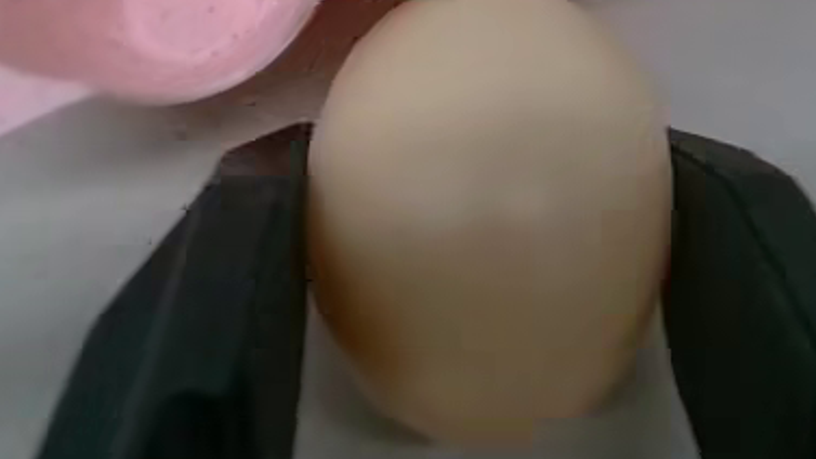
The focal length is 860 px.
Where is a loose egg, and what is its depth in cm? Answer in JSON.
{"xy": [485, 202], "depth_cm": 7.8}
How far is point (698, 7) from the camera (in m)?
0.12
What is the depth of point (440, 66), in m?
0.08
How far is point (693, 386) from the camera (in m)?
0.08
